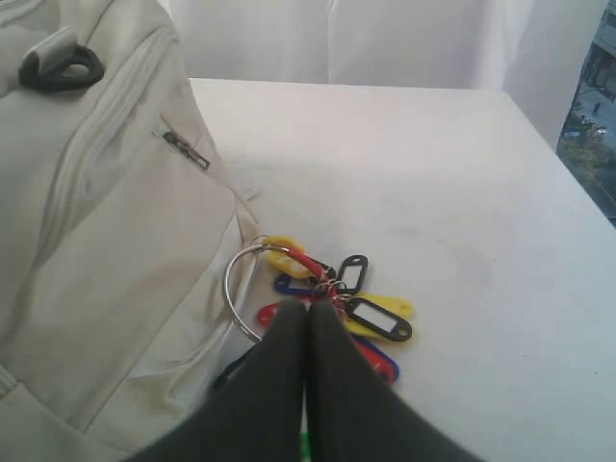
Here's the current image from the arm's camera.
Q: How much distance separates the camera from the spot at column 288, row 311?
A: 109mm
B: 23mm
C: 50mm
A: A
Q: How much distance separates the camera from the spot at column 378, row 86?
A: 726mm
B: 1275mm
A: A
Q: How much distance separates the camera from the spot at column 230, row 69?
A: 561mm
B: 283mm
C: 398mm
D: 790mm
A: D
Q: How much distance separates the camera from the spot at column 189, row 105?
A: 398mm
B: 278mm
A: A
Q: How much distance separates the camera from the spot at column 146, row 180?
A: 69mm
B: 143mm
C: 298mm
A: C
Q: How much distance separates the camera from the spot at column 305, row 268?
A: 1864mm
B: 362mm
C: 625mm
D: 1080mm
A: B
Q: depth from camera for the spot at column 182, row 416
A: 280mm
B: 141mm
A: A
